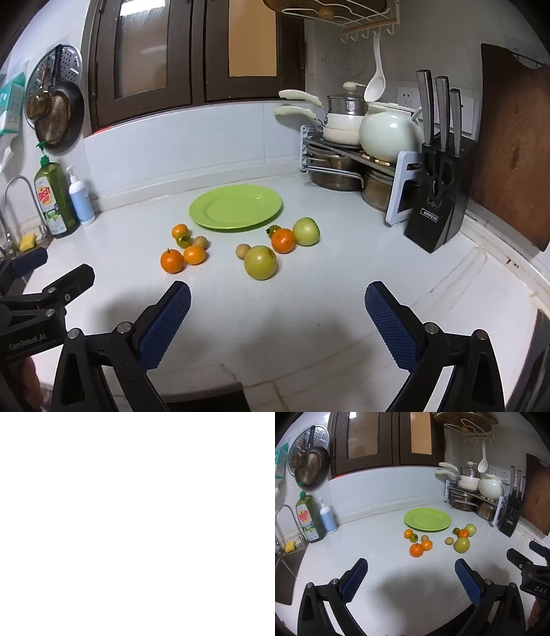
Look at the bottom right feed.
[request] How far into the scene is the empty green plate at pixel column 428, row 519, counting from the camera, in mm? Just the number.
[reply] 494
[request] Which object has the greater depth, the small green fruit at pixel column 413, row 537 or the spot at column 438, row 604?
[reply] small green fruit at pixel column 413, row 537
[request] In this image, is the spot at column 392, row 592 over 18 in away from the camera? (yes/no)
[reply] no
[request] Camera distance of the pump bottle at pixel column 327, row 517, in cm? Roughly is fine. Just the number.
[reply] 37
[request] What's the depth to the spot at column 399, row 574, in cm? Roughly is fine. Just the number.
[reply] 26
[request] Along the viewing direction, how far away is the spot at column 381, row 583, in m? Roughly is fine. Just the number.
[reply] 0.23
